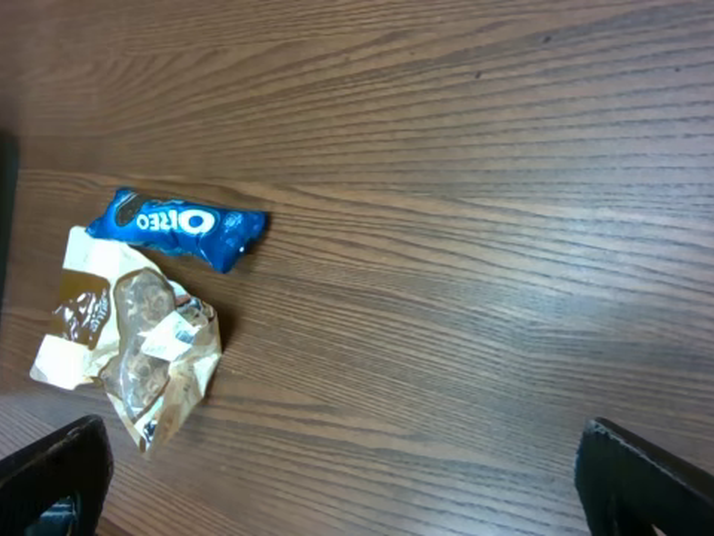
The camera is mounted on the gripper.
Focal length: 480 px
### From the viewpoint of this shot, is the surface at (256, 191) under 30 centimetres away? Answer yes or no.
no

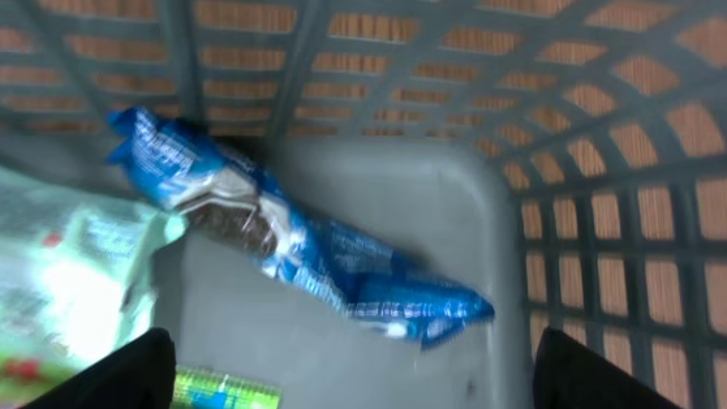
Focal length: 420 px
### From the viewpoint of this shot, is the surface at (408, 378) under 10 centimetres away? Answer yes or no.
no

